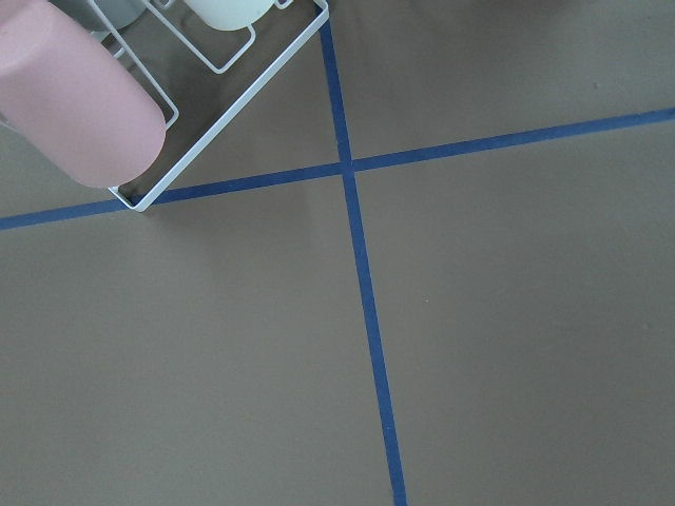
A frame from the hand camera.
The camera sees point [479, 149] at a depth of 38.8 cm.
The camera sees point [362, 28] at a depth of 40.0 cm.
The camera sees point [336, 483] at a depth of 37.3 cm.
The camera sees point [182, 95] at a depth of 39.9 cm.
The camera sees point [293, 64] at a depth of 40.0 cm.
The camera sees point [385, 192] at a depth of 38.9 cm.
